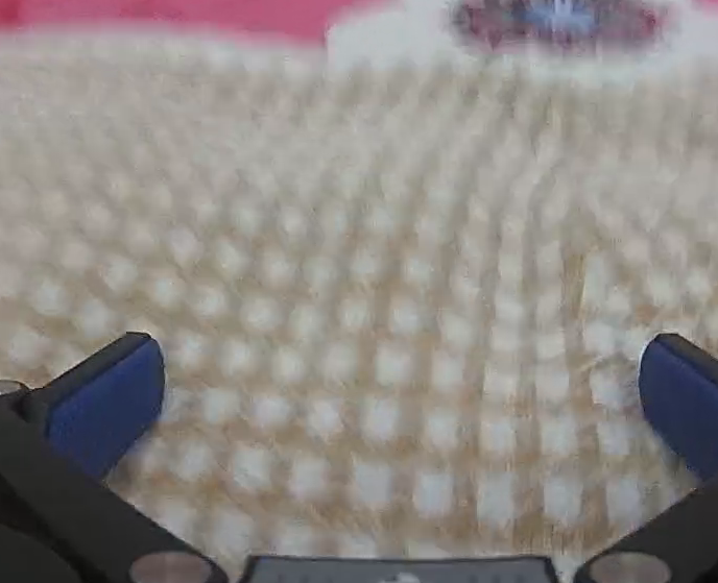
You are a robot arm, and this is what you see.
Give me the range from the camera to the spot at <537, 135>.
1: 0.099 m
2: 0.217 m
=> 2
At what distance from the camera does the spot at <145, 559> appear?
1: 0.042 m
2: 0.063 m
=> 2
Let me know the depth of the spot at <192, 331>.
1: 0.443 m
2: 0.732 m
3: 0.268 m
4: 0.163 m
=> 4
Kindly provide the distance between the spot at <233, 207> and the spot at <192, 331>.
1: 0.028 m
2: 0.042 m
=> 2
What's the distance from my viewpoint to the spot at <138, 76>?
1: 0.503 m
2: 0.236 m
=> 2
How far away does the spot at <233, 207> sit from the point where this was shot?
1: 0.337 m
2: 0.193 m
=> 2
